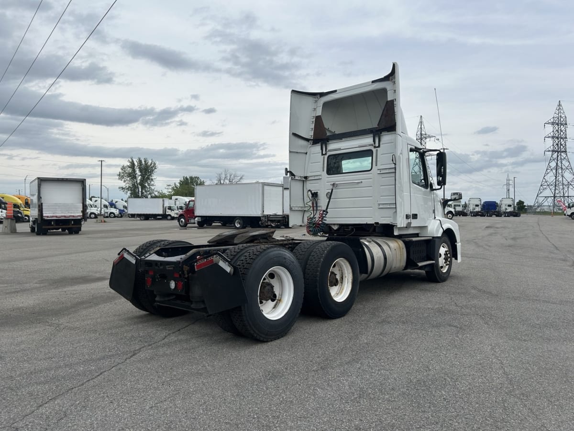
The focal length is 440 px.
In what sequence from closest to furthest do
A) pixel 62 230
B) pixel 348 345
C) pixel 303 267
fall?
pixel 348 345
pixel 303 267
pixel 62 230

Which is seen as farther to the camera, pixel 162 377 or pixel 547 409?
pixel 162 377

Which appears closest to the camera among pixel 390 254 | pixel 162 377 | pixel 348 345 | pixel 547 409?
pixel 547 409

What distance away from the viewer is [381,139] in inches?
287

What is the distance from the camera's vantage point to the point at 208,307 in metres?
4.26

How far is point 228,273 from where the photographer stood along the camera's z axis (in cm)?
427

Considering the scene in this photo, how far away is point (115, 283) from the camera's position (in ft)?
17.8

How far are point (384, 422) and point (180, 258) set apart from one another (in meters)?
2.71

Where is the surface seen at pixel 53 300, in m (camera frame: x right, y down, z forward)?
(-3.69, 1.33, 6.87)

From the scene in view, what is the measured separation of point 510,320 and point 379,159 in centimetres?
316

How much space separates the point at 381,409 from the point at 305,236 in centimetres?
473

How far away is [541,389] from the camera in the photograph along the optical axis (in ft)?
11.4

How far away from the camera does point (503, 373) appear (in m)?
3.78

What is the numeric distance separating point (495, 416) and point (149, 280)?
3609 millimetres

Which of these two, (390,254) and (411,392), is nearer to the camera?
(411,392)

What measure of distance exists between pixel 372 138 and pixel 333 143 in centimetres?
82

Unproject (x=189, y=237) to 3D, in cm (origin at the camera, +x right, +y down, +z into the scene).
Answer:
(-501, 112, 2238)

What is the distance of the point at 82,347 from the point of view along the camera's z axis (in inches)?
177

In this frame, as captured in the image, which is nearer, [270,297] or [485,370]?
[485,370]

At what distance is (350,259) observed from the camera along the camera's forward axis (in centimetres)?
594

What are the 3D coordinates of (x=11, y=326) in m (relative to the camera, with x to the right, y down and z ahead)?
(-3.37, 1.36, 5.33)

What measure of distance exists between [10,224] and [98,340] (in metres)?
25.5

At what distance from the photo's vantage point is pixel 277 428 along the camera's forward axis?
2.84m
